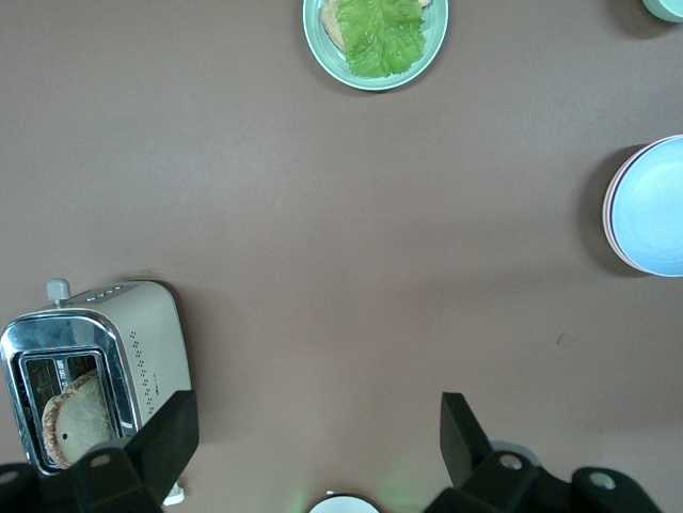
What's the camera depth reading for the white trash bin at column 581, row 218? White trash bin not visible
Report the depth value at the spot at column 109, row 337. 49.2 centimetres
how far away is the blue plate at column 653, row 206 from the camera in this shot 60.5 centimetres
